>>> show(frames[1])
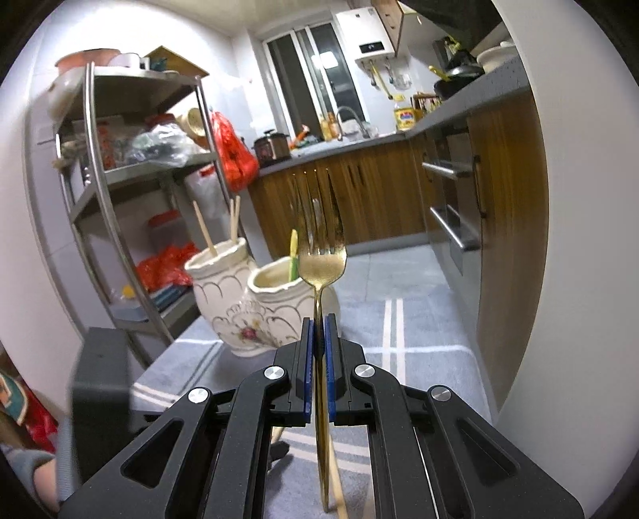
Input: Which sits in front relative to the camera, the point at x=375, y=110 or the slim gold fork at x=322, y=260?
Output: The slim gold fork at x=322, y=260
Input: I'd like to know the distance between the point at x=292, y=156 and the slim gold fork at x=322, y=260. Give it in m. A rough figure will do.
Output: 2.06 m
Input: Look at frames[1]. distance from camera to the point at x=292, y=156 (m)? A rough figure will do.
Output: 1.98 m
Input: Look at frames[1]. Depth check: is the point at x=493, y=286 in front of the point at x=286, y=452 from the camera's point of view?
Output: No
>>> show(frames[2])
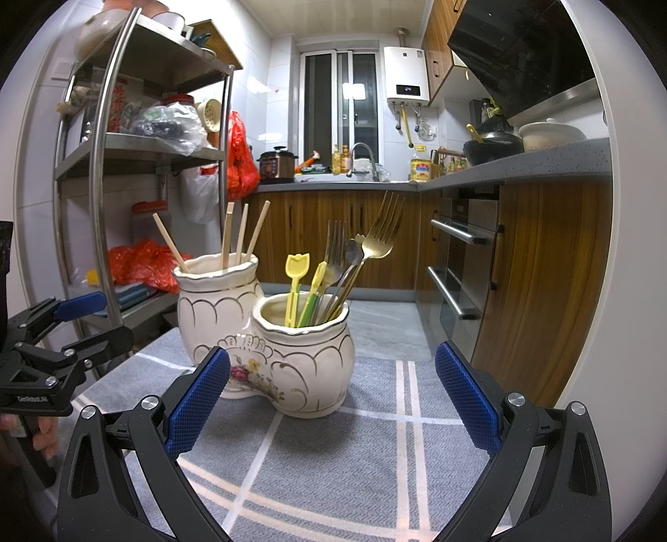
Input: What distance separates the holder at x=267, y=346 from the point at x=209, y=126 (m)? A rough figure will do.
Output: 1.38 m
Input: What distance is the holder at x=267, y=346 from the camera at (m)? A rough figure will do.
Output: 0.19 m
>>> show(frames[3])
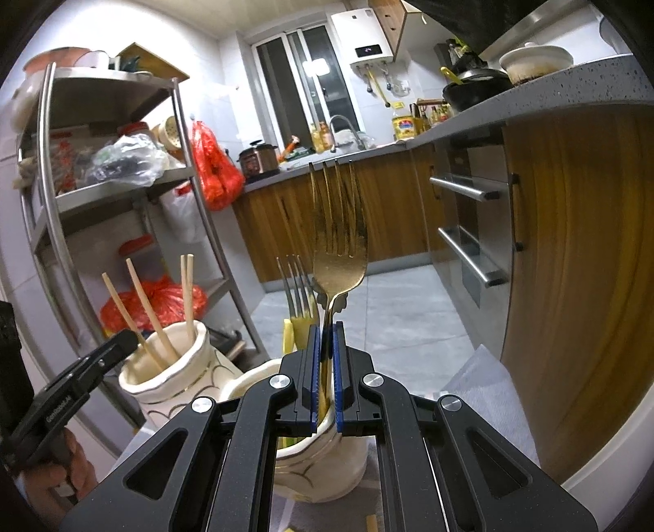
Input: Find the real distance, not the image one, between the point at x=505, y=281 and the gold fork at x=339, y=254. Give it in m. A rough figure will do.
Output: 0.53 m
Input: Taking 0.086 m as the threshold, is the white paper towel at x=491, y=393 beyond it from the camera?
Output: Yes
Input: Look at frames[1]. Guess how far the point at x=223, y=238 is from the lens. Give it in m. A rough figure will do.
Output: 1.43 m
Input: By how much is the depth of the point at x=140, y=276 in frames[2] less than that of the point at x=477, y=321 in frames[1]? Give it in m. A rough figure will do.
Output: 0.10 m
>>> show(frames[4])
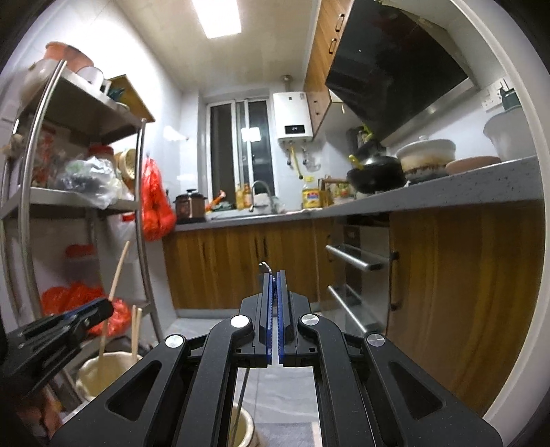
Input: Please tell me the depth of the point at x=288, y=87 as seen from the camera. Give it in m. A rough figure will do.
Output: 2.01 m
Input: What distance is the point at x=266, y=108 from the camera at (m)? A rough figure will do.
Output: 2.23 m
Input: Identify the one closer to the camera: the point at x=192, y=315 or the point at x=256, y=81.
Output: The point at x=192, y=315
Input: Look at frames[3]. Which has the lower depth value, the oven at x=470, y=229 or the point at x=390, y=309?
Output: The oven at x=470, y=229
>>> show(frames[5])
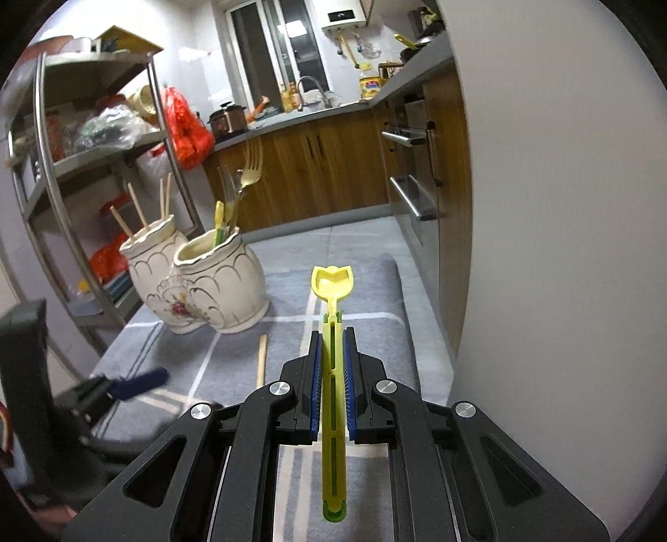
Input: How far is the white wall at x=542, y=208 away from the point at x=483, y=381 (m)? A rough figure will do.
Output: 0.15 m
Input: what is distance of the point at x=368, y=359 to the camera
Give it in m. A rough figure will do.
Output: 0.10 m
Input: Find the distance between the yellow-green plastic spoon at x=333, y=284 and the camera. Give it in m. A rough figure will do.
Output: 0.15 m
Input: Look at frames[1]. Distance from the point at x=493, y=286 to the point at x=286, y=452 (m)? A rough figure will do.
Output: 0.57 m
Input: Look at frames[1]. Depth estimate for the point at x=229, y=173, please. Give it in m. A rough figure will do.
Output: 1.41 m
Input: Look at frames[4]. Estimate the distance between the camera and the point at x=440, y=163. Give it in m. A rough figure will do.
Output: 0.51 m
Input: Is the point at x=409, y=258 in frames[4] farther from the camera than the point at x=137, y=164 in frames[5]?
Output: No
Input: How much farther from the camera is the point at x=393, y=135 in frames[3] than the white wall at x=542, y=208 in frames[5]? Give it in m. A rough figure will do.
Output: 1.64 m
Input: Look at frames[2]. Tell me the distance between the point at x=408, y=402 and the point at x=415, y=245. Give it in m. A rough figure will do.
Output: 1.48 m
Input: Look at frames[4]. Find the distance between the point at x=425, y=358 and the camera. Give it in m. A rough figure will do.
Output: 0.29 m
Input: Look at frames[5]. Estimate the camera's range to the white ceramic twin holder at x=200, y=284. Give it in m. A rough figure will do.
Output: 0.22 m
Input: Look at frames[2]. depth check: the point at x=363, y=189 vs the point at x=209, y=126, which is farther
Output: The point at x=363, y=189
